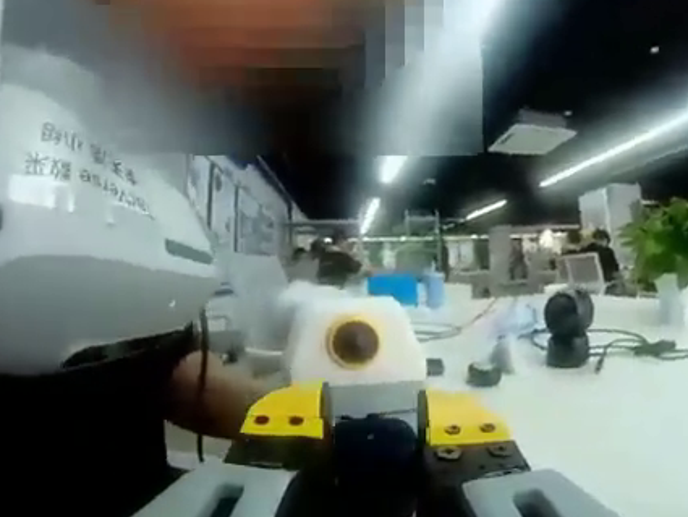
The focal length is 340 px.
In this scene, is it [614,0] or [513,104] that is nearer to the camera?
[614,0]

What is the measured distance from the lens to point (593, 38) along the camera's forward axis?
1.753m

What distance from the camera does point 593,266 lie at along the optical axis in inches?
99.84

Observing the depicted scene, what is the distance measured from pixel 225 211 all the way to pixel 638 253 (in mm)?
3183

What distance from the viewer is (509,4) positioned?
5.561 feet

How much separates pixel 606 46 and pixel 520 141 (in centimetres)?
181.1

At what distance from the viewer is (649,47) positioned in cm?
156.6

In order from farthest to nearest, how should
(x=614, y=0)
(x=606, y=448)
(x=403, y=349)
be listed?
(x=614, y=0) > (x=606, y=448) > (x=403, y=349)

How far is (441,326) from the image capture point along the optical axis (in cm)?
101.2

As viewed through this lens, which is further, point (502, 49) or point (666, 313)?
point (502, 49)

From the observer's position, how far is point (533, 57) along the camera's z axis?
7.286ft

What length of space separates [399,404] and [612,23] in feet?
9.769

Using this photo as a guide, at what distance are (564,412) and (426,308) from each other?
106.3 centimetres

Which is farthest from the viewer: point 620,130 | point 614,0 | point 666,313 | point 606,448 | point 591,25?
point 620,130

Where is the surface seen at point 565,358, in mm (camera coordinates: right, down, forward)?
(377, 187, 492)

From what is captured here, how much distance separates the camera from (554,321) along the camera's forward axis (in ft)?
1.694

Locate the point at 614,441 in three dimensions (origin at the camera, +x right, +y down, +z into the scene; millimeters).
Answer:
(258, 197, 229)

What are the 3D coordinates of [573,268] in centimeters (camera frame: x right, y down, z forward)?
(224.8, 14.7, 285.3)

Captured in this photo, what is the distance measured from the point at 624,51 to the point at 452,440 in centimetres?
331.3

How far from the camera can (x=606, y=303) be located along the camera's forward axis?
1038 mm

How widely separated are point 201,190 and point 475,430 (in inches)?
114.25

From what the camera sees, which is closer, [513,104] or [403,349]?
[403,349]

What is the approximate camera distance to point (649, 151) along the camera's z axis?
3.022 meters
